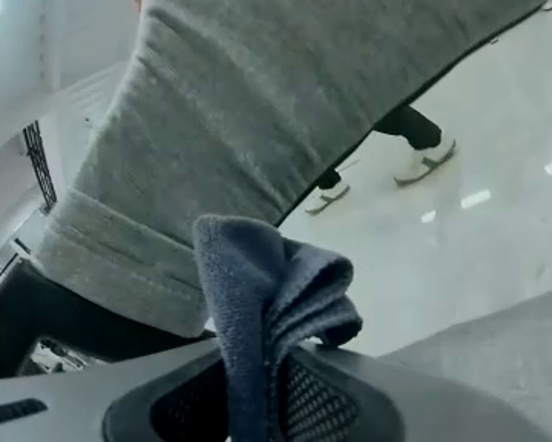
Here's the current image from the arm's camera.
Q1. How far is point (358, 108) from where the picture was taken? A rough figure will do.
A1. Estimated at 11 cm.

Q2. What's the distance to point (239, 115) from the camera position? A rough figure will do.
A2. 12 cm or so.

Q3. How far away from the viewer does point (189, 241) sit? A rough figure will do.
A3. Approximately 12 cm.

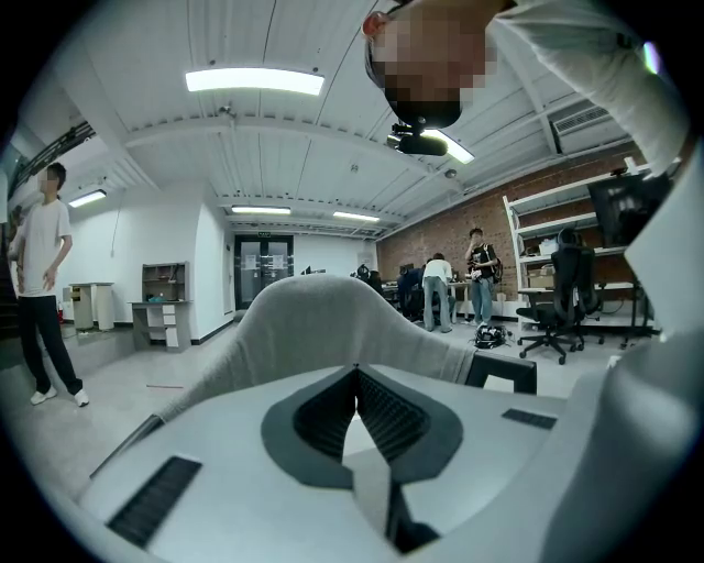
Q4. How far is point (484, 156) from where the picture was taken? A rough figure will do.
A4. Estimated at 198 cm.

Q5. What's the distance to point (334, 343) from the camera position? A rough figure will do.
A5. 33 cm or so.

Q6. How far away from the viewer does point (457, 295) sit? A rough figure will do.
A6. Approximately 329 cm.

